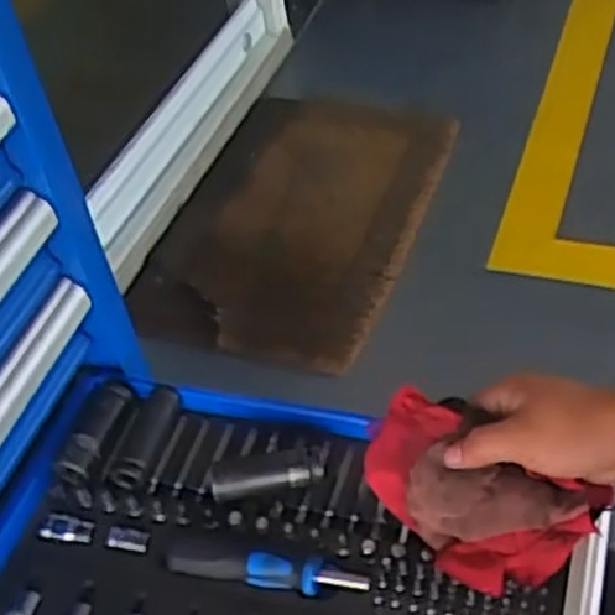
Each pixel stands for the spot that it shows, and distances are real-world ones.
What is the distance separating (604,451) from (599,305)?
0.990 metres

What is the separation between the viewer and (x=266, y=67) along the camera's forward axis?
6.851 ft

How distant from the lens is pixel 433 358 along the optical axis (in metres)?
1.491

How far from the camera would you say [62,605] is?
0.648 metres

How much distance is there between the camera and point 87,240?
68.9cm

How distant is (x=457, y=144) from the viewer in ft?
6.088

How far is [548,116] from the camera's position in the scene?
202.6cm

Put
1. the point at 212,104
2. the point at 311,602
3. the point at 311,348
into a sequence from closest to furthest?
1. the point at 311,602
2. the point at 311,348
3. the point at 212,104

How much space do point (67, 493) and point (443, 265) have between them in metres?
1.073

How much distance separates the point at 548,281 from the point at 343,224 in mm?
393

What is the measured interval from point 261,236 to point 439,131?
437 mm

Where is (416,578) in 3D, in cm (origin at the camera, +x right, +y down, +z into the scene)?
(7.1, 17.6, 60.1)

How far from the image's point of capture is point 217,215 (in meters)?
1.829

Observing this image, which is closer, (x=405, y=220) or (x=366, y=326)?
(x=366, y=326)

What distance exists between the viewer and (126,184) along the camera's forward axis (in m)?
1.726

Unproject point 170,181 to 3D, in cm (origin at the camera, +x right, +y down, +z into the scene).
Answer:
(-24.8, -22.9, 178.7)

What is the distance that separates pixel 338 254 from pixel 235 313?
220 millimetres

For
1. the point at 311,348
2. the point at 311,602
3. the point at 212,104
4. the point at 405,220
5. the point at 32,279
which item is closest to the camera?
the point at 311,602

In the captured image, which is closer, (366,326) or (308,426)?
(308,426)

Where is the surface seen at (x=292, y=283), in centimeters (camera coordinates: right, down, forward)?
(-2.3, -3.9, 164.3)

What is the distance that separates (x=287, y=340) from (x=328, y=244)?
0.261 meters

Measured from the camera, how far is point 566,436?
1.838 feet

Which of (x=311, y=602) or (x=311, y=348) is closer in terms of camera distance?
(x=311, y=602)
